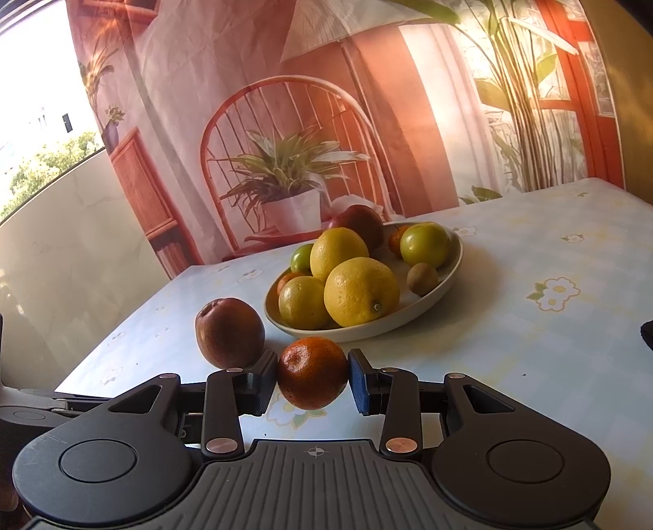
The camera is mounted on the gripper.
Tell me the distance from the viewpoint to the spot at pixel (x=69, y=187). In m, please. Roughly is fine. -> 0.80 m
Tell me the distance from the viewpoint to the spot at pixel (x=316, y=373). In m, please. Roughly is fine. -> 0.12 m
Tell me the distance from the viewpoint to the spot at pixel (x=140, y=293). In m, please. Roughly is fine. -> 1.01 m
Tell me the distance from the viewpoint to the spot at pixel (x=418, y=255). In m, please. Roughly is fine. -> 0.26 m
Tell me the distance from the viewpoint to the spot at pixel (x=430, y=374). In m, please. Roughly is fine. -> 0.17 m
